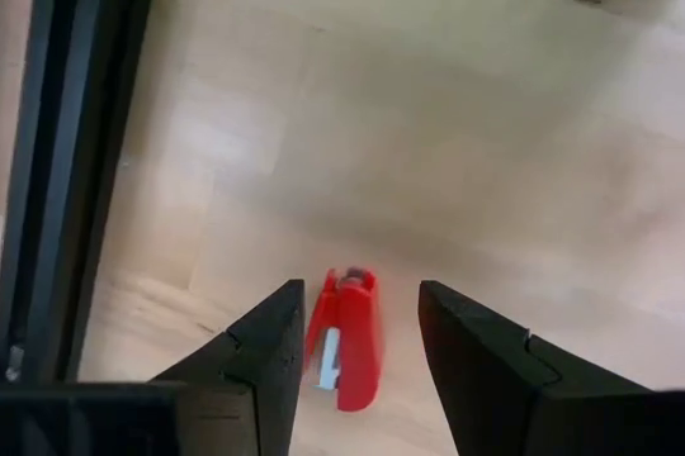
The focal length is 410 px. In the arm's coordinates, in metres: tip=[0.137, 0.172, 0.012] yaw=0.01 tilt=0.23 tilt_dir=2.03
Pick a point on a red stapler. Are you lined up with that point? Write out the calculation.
Red stapler: pixel (345, 336)
Spot straight below the gripper: (360, 295)
Gap right in the picture ≈ -0.004 m
Gap up in the picture ≈ -0.013 m
Picture right, in the arm's axes = (cos(yaw), sin(yaw)) = (cos(0.01), sin(0.01)) = (1.000, 0.010)
Picture up, in the arm's axes = (-sin(yaw), cos(yaw)) = (-0.010, 1.000)
Move = gap right × picture right + gap up × picture up = -0.004 × (1.000, 0.010) + (-0.013) × (-0.010, 1.000) = (-0.004, -0.013) m
Goal = tip + move = (0.137, 0.172) + (-0.004, -0.013) = (0.133, 0.159) m
Length of the move = √((-0.004)² + (-0.013)²) = 0.014 m
Lined up (within 0.02 m)? 0.014 < 0.02, so yes
